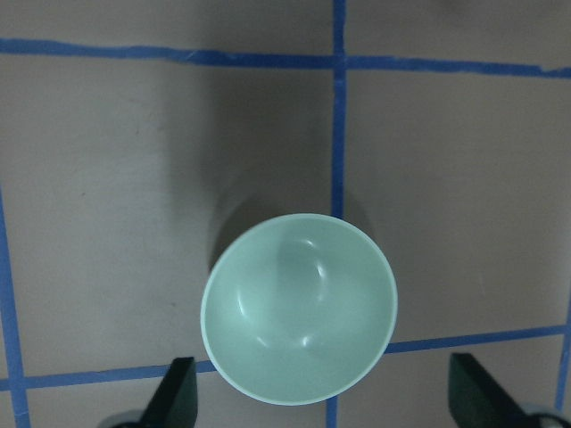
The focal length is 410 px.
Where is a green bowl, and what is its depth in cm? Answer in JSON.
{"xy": [298, 311], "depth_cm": 32.9}
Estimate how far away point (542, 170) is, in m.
0.362
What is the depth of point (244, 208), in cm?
31.2
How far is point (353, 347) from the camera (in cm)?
31.1
